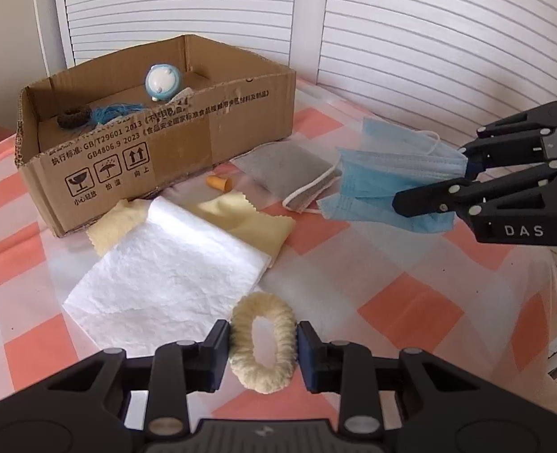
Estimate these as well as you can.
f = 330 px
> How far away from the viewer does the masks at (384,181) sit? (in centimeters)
20.6 cm
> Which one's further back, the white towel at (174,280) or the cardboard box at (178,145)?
the cardboard box
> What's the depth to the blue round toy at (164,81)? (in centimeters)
35.2 cm
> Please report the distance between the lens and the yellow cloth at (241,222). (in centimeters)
24.7 cm
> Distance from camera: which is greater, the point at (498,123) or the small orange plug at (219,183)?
the small orange plug at (219,183)
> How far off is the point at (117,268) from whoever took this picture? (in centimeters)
21.0 cm
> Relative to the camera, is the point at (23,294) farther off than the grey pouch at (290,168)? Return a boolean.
false
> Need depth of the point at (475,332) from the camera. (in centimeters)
19.5 cm
